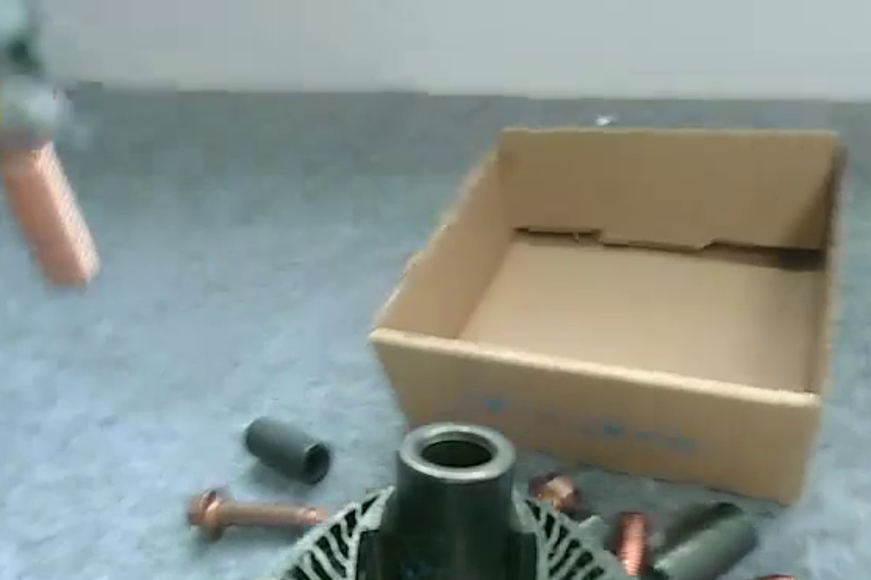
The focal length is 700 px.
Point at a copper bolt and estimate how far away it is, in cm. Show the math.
Pixel: (213, 511)
Edge pixels: (188, 513), (326, 513)
Span in pixels = 326 − 188 = 138 px
Real span ≈ 5.2 cm
Distance = focal length × real span / span in pixels = 700 × 5.2 / 138 = 26.4 cm
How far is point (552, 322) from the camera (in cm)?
31.9
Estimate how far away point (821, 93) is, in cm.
41.2
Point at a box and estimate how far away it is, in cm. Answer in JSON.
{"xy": [620, 296], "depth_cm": 32.4}
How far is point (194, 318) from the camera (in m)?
0.38
